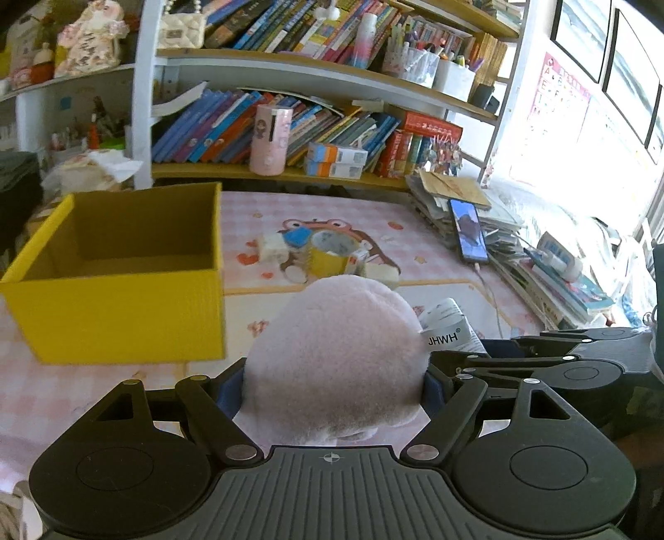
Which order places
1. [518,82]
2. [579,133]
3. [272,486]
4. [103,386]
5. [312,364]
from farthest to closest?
[579,133] → [518,82] → [103,386] → [312,364] → [272,486]

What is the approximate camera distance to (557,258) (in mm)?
499

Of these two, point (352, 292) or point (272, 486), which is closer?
point (272, 486)

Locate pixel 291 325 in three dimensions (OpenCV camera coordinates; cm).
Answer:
(-1.6, 1.4, 11.6)

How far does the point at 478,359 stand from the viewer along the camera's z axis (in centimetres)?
16.1

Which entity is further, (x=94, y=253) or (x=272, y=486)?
(x=94, y=253)

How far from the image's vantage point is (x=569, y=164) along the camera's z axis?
123.7 centimetres

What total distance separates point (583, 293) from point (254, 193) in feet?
2.485

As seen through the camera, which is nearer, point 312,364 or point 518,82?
point 312,364

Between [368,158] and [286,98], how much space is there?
11.28 inches

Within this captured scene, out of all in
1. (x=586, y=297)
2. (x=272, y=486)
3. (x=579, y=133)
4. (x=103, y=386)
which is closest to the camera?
(x=272, y=486)

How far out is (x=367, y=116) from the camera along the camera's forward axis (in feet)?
2.433

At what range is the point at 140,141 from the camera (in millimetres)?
530

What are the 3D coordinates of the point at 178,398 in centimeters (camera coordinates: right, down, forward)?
(-4.7, 3.4, 8.2)

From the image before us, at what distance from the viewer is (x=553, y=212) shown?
47.29 inches

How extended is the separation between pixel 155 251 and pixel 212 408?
0.427 meters

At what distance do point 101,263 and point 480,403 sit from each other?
0.514 metres

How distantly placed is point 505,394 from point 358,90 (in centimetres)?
98.2

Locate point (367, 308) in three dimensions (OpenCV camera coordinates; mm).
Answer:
(13, 8, 116)

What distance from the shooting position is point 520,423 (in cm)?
6.3

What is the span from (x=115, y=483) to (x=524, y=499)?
0.080 meters

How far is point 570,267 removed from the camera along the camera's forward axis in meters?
0.487

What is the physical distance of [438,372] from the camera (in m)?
0.114
